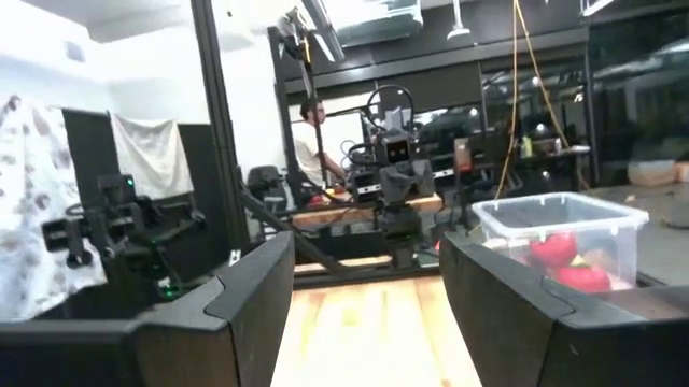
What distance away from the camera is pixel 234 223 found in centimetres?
79.9

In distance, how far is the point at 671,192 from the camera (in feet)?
12.994

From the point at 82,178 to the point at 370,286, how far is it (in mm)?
3406

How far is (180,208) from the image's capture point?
0.998 meters

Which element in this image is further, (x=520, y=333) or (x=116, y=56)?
(x=116, y=56)

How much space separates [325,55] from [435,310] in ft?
12.060

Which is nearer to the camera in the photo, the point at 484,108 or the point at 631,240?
the point at 631,240

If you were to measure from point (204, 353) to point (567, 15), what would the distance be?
470.2 centimetres

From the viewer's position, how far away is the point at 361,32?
3.708 m

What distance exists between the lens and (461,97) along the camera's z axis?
384.7 centimetres

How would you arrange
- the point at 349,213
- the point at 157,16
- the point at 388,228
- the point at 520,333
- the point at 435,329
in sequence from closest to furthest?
the point at 520,333
the point at 435,329
the point at 388,228
the point at 349,213
the point at 157,16

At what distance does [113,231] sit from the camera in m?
0.814

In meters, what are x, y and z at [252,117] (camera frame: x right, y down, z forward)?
(-0.963, -0.789, 3.748)

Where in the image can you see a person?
(312, 140)

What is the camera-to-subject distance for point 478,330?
85 millimetres

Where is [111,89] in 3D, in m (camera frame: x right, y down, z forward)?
(-2.664, -1.172, 3.998)

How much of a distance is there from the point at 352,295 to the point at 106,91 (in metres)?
4.472

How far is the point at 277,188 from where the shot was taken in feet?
8.635
